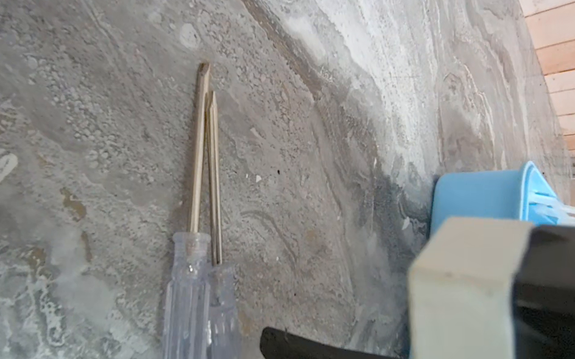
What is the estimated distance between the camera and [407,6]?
325 mm

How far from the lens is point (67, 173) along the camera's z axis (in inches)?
5.55

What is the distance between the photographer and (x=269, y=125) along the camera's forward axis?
0.213 meters

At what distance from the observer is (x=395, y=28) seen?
30.9 centimetres

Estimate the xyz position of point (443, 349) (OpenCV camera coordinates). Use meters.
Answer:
(0.032, 0.033, 0.085)

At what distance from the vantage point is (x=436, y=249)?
0.088 m

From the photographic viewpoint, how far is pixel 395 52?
309 mm

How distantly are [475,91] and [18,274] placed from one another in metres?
0.433

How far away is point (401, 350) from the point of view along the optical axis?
31.6 centimetres

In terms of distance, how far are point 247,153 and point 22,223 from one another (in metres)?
0.101

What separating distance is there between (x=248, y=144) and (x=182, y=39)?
0.055 metres

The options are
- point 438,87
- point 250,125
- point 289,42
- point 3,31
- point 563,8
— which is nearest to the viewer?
point 3,31

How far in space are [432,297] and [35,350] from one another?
0.127 meters

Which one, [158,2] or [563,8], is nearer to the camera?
[158,2]

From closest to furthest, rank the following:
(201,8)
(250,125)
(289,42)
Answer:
(201,8) → (250,125) → (289,42)

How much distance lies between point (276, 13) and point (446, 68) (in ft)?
0.732

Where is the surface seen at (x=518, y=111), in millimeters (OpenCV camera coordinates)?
(306, -85, 552)

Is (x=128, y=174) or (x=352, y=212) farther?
(x=352, y=212)

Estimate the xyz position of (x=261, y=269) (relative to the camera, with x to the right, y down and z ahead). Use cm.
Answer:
(-1.4, 4.3, 20.8)

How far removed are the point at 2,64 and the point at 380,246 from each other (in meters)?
0.241

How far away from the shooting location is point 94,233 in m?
0.148

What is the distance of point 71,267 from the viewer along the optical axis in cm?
14.2

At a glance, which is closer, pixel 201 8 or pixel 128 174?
pixel 128 174
